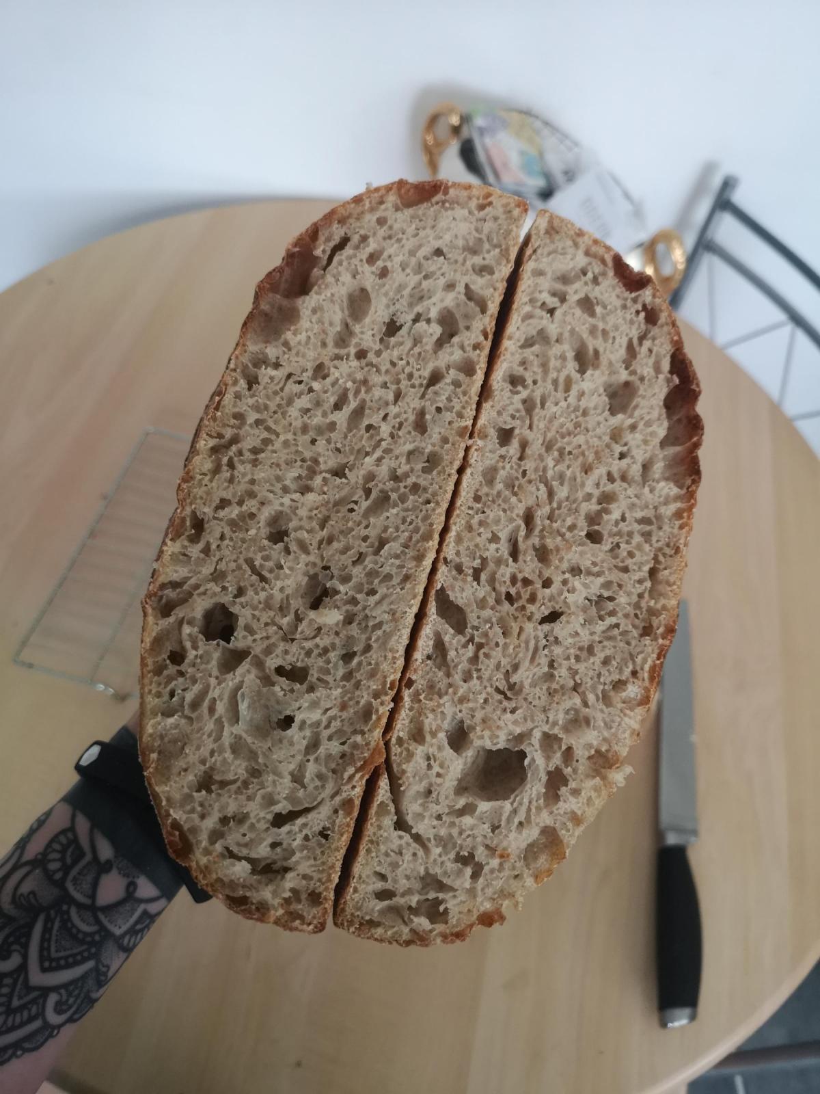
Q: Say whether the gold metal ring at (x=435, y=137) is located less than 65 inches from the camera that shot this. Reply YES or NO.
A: YES
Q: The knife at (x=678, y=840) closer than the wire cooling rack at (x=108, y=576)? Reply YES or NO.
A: YES
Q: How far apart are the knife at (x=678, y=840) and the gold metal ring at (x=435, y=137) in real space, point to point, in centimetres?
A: Roughly 65.0 centimetres.
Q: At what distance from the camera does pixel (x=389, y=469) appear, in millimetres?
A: Maybe 484 millimetres.
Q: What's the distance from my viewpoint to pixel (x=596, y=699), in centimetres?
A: Its depth is about 48.0 centimetres.
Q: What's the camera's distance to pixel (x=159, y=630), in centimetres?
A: 44.8 centimetres from the camera.
